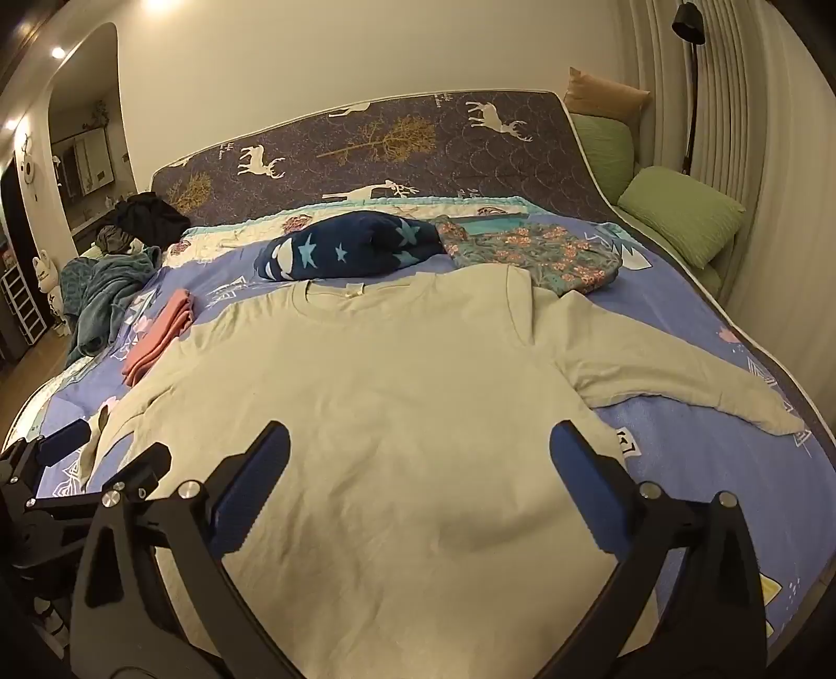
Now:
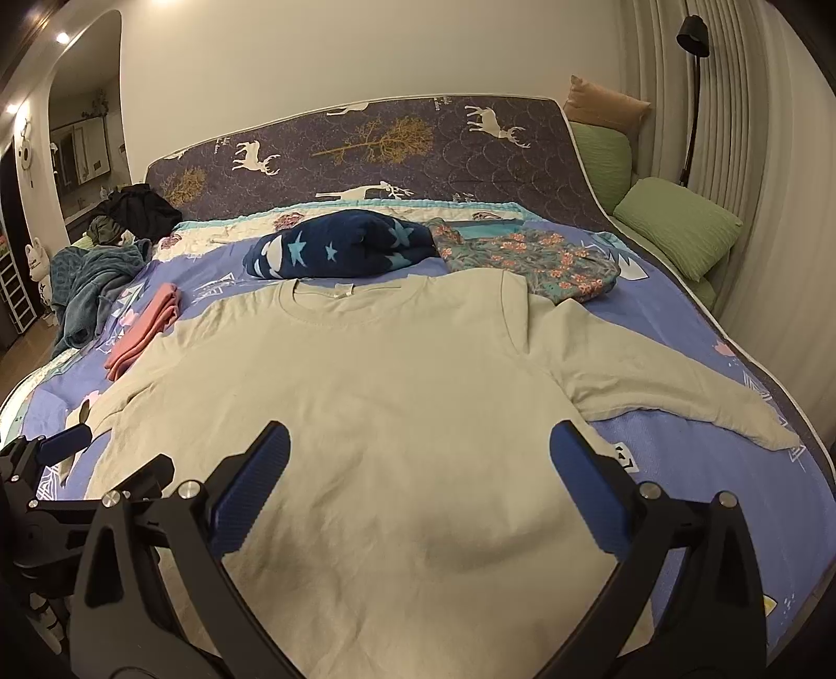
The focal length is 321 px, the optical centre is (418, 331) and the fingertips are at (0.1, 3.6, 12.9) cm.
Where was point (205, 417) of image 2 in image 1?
[226, 415]
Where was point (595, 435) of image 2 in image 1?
[598, 422]
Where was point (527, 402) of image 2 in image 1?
[534, 392]
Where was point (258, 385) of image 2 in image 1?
[276, 383]
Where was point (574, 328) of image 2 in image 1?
[578, 318]
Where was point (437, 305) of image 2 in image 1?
[445, 301]
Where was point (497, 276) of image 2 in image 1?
[502, 271]
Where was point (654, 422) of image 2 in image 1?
[656, 407]
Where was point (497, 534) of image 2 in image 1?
[507, 514]
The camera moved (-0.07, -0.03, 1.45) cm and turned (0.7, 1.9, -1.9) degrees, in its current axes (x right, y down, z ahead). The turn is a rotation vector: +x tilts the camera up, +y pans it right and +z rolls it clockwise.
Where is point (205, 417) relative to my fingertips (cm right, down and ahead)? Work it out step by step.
Same point in image 1: (226, 415)
Lens distortion: too large to triangulate
Depth ≈ 23.4 cm
Right of the camera ≈ -19.2 cm
Down from the camera ≈ 7.7 cm
From the fingertips = (right, down, depth) − fingertips = (-19.2, 7.7, 23.4) − (0.1, 3.6, 12.9) = (-19.3, 4.1, 10.5) cm
If I closed now, would that point be between the fingertips? no
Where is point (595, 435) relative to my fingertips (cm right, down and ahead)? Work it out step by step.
Same point in image 1: (598, 422)
Lens distortion: significant, but it mostly cancels in the depth
With the camera's turn undone = (598, 422) rotated by (-0.7, -1.9, 1.9) degrees = (582, 430)
Shift in x = 582 − 595 = -13 px
Pixels from centre = 582 − 418 = 164 px
Depth = (focal length × move right − pixels from centre × move ahead) / shift = (321 × (-0.07) − 164 × 1.45) / (-13) = (-22.47 − 237.8) / (-13) = -260.27 / (-13) = 20.0 cm
Right of the camera ≈ 12.9 cm
Down from the camera ≈ 7.6 cm
From the fingertips = (right, down, depth) − fingertips = (12.9, 7.6, 20.0) − (0.1, 3.6, 12.9) = (12.8, 4.0, 7.1) cm
If I closed now, would that point be between the fingertips? no
